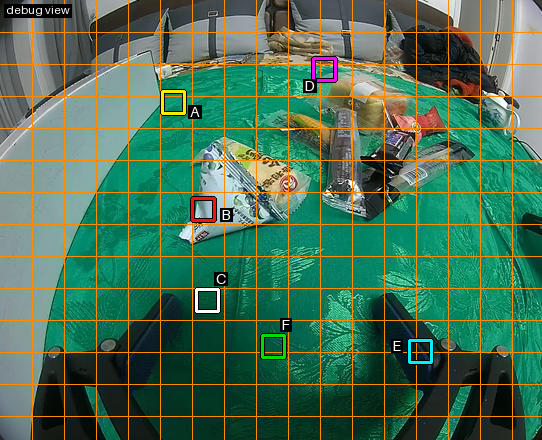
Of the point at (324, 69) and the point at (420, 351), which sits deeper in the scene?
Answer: The point at (324, 69).
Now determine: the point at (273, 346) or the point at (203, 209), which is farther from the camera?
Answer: The point at (203, 209).
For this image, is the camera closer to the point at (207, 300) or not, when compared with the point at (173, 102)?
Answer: Yes.
